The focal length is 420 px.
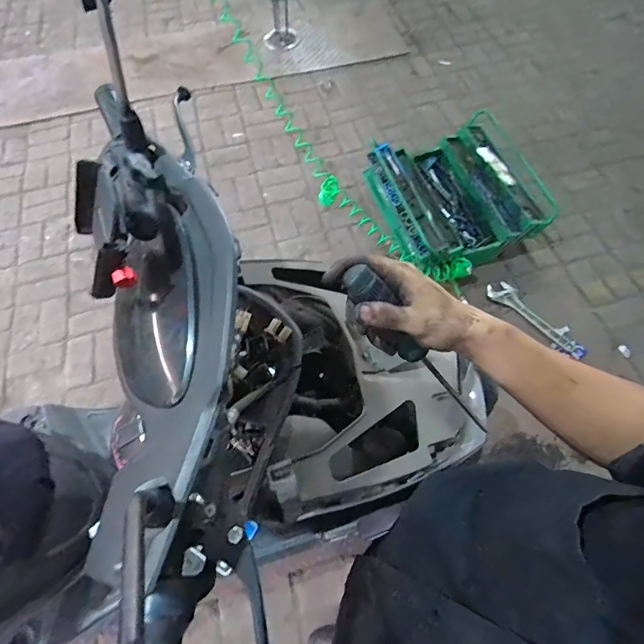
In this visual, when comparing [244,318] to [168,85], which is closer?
[244,318]

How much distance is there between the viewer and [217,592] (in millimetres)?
1123

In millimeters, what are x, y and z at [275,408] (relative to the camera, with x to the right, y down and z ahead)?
(-57, 105, 509)

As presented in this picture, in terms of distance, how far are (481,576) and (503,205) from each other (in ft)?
4.874

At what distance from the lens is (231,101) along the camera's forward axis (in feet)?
7.087

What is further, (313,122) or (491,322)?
(313,122)

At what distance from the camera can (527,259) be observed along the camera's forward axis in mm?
1513

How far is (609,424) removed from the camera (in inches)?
13.95

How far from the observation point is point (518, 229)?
1479mm

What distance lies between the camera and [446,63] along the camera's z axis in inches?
90.18

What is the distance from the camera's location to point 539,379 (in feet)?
1.188

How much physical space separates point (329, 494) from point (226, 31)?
8.204 ft

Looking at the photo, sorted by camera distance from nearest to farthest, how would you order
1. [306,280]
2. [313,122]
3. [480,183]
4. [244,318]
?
[244,318]
[306,280]
[480,183]
[313,122]

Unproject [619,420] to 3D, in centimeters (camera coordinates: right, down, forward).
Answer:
(24.9, 8.3, 35.1)

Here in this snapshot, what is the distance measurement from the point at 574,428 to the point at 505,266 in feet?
4.165

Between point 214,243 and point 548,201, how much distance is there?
1.520 metres

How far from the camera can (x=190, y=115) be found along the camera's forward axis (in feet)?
6.720

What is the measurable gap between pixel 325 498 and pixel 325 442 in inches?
2.66

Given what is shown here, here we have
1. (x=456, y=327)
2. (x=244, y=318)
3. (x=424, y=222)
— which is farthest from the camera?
(x=424, y=222)

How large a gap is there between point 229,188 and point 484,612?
187.3 cm

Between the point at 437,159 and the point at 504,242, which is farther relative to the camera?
the point at 437,159

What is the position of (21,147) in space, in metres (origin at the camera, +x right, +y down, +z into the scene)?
(-1.457, -0.846, 2.024)

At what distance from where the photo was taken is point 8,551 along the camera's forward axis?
606 mm
